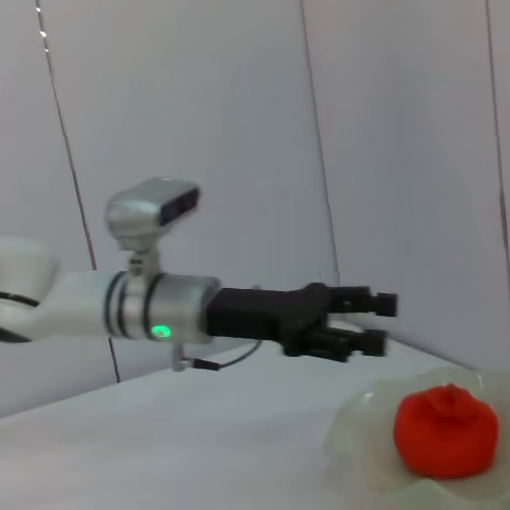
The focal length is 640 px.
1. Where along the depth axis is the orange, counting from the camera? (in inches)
Approx. 20.1 inches.
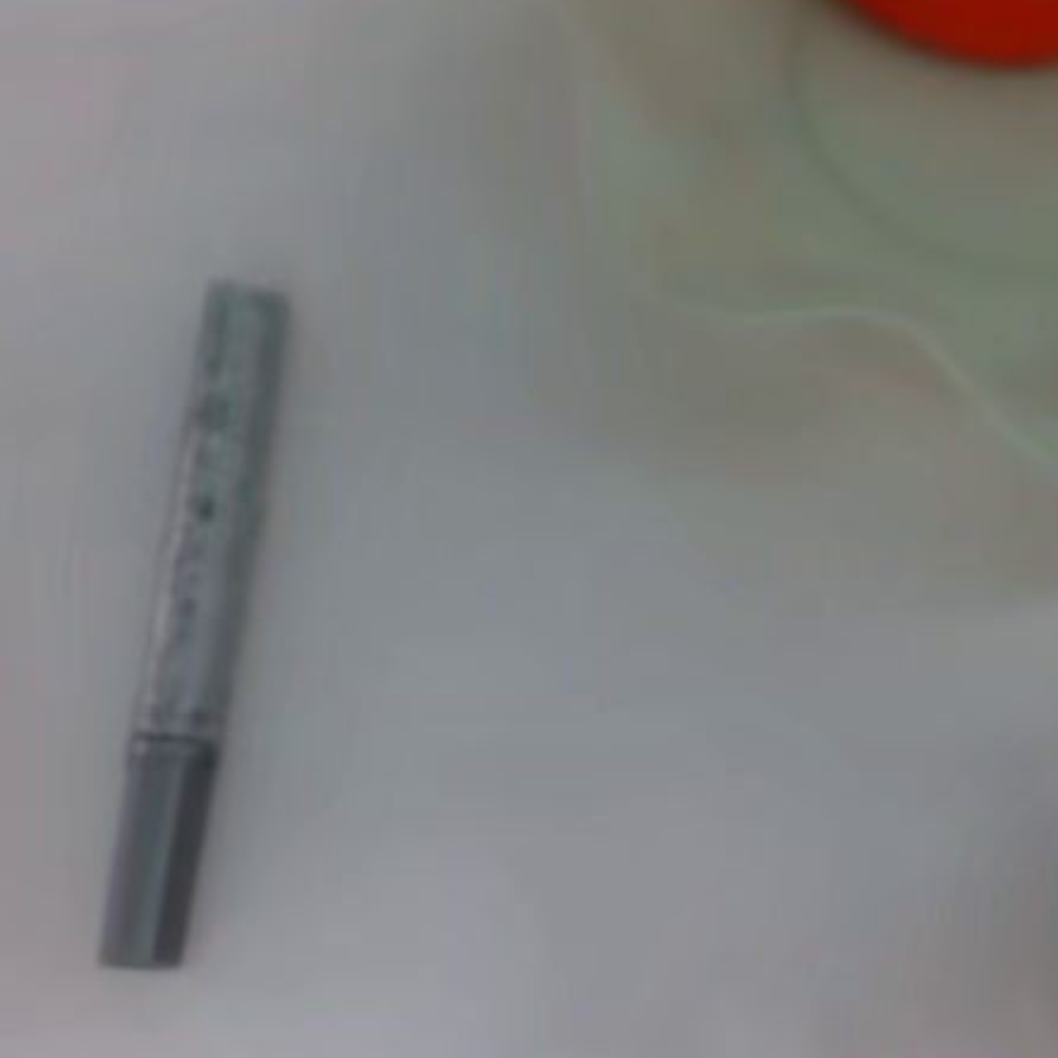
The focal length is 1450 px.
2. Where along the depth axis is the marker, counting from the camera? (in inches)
Approx. 8.8 inches.
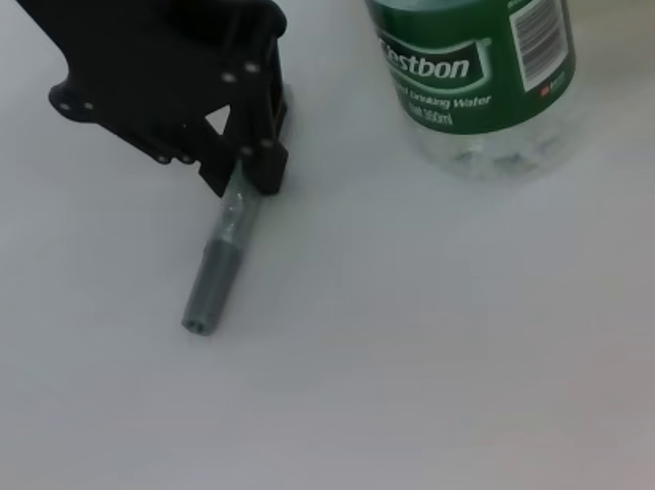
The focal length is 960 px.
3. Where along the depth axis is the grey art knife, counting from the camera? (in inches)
Approx. 12.8 inches.
